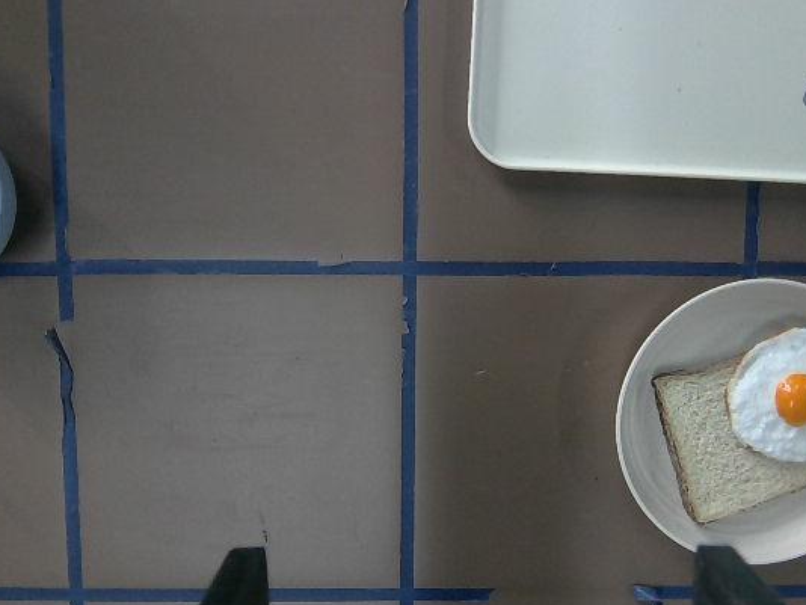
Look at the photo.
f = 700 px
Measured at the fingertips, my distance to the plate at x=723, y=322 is 15.2 inches.
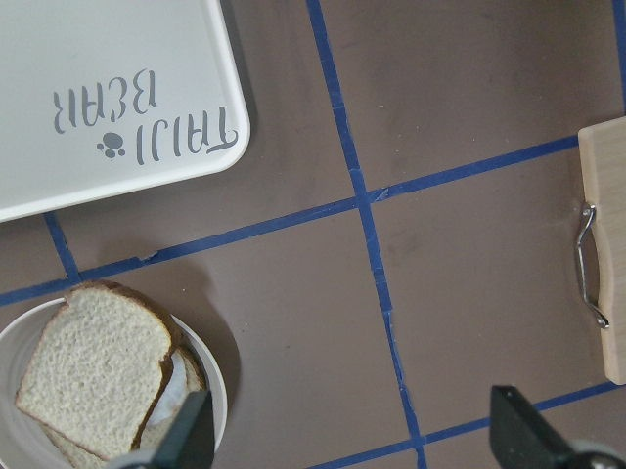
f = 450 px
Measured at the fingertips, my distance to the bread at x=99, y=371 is 10.3 inches.
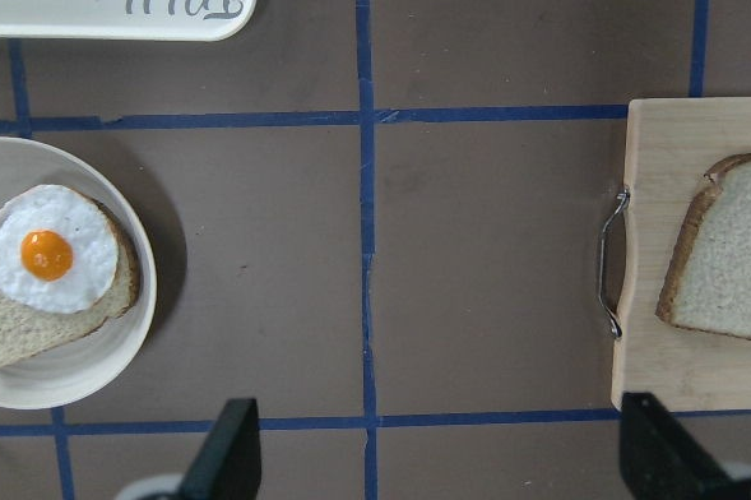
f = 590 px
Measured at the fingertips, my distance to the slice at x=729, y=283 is 14.0 inches.
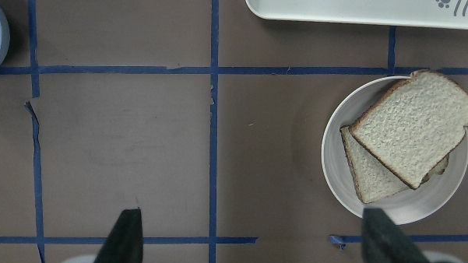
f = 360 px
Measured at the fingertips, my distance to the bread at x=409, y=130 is 14.8 inches.
